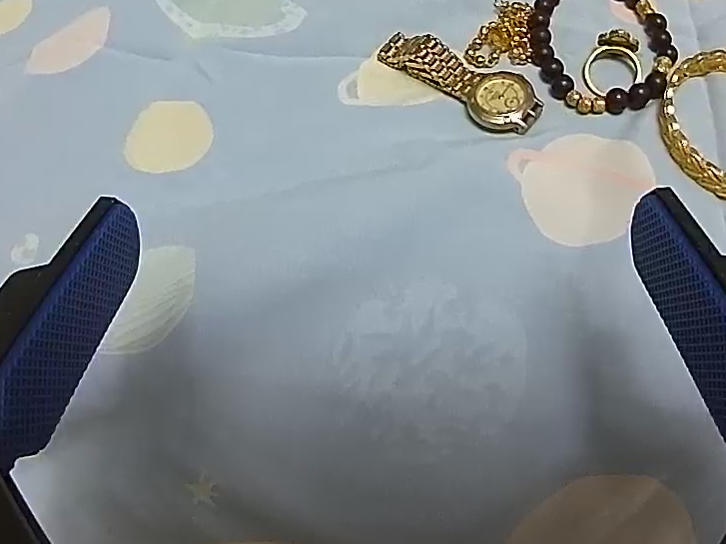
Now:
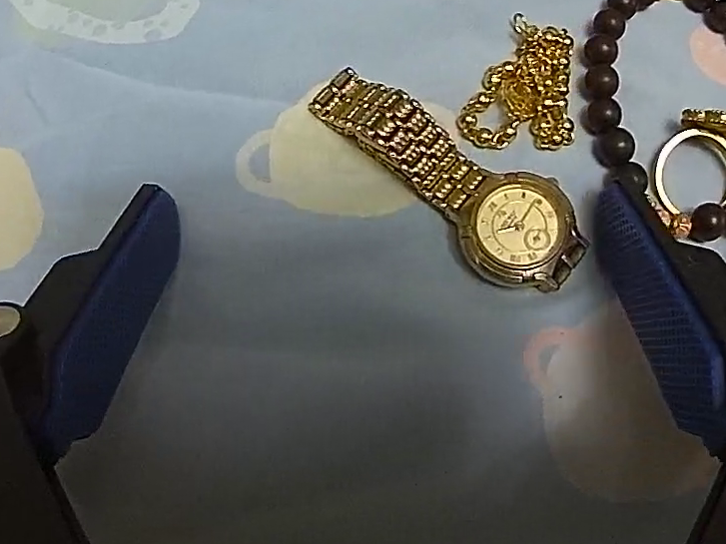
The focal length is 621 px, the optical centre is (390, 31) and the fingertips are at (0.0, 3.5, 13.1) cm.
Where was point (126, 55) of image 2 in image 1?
[264, 43]
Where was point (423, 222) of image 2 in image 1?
[447, 103]
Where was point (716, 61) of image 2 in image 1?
[622, 10]
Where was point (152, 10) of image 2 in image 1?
[276, 19]
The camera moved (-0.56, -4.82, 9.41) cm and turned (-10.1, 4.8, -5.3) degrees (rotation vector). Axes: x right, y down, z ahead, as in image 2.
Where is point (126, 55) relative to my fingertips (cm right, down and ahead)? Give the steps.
In image 1: (264, 43)
Lens distortion: significant, but it mostly cancels in the depth
Corrected for the turn = (264, 43) rotated by (10.1, -4.8, 5.3) degrees = (211, -83)
Shift in y = -83 - 55 = -138 px
Pixels from centre = -83 - 31 = -114 px
Depth = (focal length · move down - pixels from centre · move ahead) / shift = (621 · (-4.82) - (-114) · 9.41) / (-138) = (-2993.22 - (-1072.74)) / (-138) = -1920.48 / (-138) = 13.9 cm
Right of the camera ≈ -6.3 cm
Down from the camera ≈ 0.6 cm
From the fingertips = (right, down, depth) - fingertips = (-6.3, 0.6, 13.9) - (0.0, 3.5, 13.1) = (-6.3, -2.9, 0.8) cm
Between the fingers? no
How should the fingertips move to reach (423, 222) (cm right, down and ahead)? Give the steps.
In image 1: (447, 103)
Lens distortion: small
Corrected for the turn = (447, 103) rotated by (10.1, -4.8, 5.3) degrees = (393, -4)
Shift in y = -4 - 222 = -226 px
Pixels from centre = -4 - 31 = -35 px
Depth = (focal length · move down - pixels from centre · move ahead) / shift = (621 · (-4.82) - (-35) · 9.41) / (-226) = (-2993.22 - (-329.35)) / (-226) = -2663.87 / (-226) = 11.8 cm
Right of the camera ≈ 0.7 cm
Down from the camera ≈ 3.8 cm
From the fingertips = (right, down, depth) - fingertips = (0.7, 3.8, 11.8) - (0.0, 3.5, 13.1) = (0.7, 0.3, -1.3) cm
Between the fingers? yes
